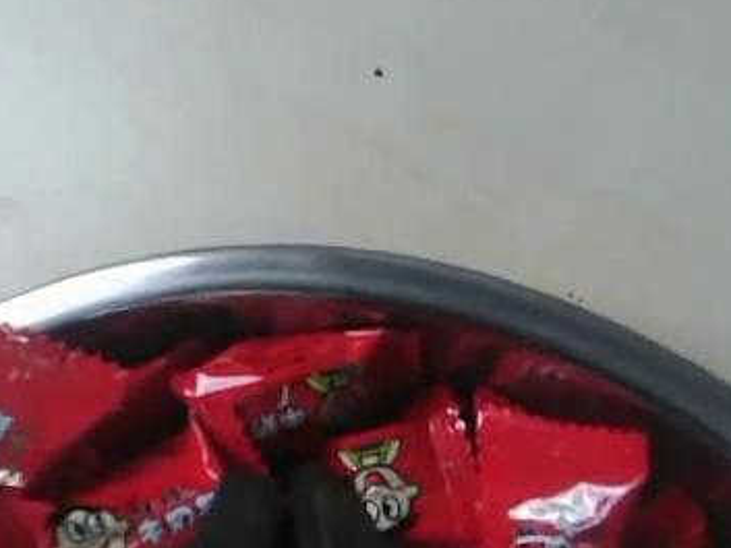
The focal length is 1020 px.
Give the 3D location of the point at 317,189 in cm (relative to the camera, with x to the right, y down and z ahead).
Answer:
(-0.9, -1.7, 19.9)

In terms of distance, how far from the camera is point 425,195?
0.196 metres

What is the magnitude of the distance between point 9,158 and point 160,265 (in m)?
0.068

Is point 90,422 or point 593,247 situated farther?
point 593,247

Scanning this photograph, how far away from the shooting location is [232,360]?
0.165 meters

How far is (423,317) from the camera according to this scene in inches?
6.16

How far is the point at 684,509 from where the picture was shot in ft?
0.523

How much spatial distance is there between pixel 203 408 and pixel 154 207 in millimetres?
58

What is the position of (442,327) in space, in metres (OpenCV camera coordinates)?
(0.012, 0.008, 0.157)

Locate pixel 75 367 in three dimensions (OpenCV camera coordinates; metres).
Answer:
(-0.045, 0.015, 0.156)

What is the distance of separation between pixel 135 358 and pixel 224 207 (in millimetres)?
45

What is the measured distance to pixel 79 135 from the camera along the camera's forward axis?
21.0 cm

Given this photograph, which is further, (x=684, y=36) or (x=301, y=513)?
(x=684, y=36)

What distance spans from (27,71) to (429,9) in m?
0.086

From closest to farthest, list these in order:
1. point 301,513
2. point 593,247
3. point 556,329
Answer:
point 301,513 < point 556,329 < point 593,247

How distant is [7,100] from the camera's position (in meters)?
0.214

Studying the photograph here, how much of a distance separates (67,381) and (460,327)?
6.1 cm

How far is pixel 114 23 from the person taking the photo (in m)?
0.213

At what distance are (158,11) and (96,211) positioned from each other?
44 millimetres

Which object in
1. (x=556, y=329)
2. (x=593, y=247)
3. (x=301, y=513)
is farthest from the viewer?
(x=593, y=247)

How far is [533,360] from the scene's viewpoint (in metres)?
0.154

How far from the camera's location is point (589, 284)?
0.188 m

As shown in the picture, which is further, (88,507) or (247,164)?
(247,164)
